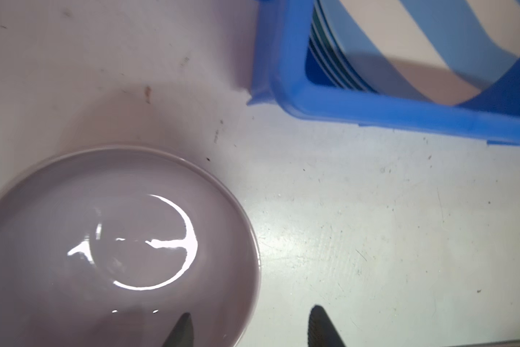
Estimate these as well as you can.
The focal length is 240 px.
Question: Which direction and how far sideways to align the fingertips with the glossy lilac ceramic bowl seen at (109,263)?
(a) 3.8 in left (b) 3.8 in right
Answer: (a)

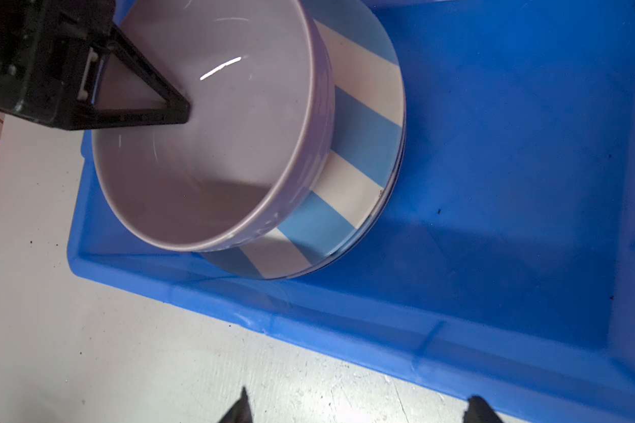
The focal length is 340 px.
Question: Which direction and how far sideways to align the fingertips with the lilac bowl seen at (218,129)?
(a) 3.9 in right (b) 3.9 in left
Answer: (b)

